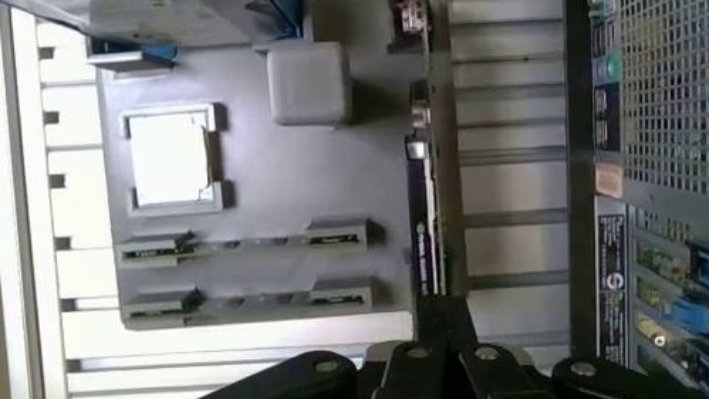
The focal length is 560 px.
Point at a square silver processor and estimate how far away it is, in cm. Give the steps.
Position in the image: (172, 138)
Edges: (168, 106), (178, 214)
Apparent size = sqrt((178 - 168)^2 + (214 - 106)^2) = 108 px
Actual size: about 6.4 cm
Distance = focal length * actual size / apparent size = 560 * 6.4 / 108 = 33.2 cm
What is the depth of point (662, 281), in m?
0.286
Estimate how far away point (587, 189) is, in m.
0.335
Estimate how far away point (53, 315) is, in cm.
35.5
